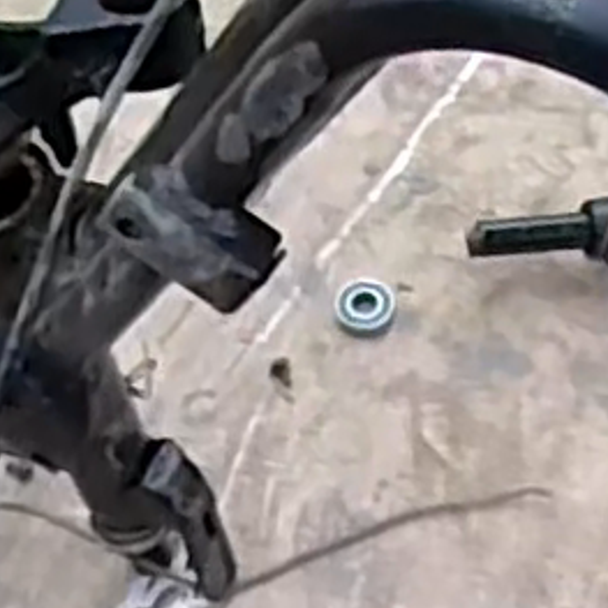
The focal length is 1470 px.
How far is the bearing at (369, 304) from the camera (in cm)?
87.1
